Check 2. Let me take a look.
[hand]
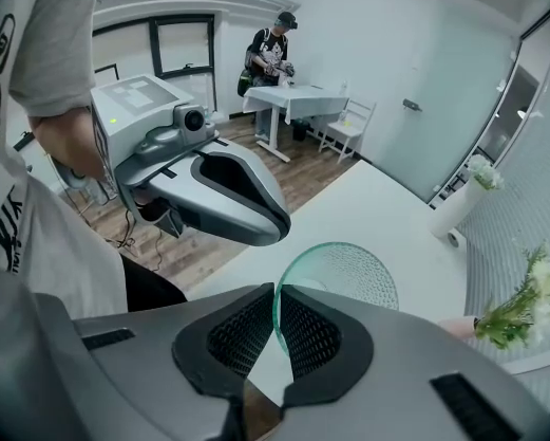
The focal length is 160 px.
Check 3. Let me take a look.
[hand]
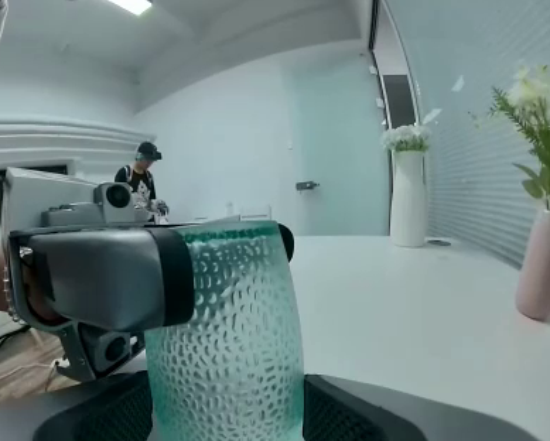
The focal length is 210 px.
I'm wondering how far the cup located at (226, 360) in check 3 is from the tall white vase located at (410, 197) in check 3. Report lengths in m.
approx 0.60 metres
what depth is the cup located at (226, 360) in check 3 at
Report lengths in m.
The depth is 0.06 metres.
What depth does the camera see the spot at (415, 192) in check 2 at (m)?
The spot at (415, 192) in check 2 sits about 1.69 metres away.
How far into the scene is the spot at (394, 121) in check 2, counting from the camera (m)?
Around 1.41 metres.
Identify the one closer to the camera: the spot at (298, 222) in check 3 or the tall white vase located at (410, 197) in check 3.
The tall white vase located at (410, 197) in check 3 is closer to the camera.
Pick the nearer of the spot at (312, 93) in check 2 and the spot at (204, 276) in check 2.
I'd say the spot at (204, 276) in check 2.
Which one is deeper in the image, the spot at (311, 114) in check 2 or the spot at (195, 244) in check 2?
It would be the spot at (311, 114) in check 2.
